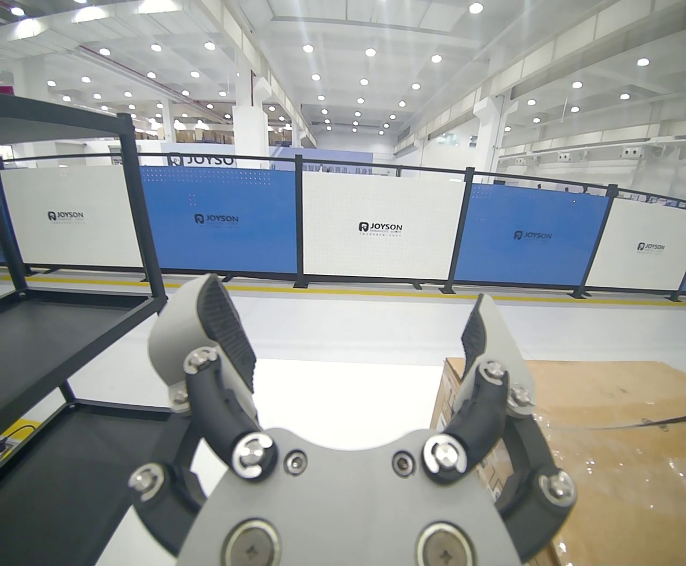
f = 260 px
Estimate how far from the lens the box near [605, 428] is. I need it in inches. It's roughly 7.8 inches from the lens.
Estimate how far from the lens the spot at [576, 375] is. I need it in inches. It's roughly 11.0 inches from the lens.
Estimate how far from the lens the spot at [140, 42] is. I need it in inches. It's roughly 153.1 inches from the lens.
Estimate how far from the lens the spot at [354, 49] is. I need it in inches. It's roughly 184.2 inches from the lens.
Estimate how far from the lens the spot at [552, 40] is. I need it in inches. It's roughly 152.0 inches from the lens.
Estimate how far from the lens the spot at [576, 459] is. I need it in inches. It's roughly 6.8 inches from the lens.
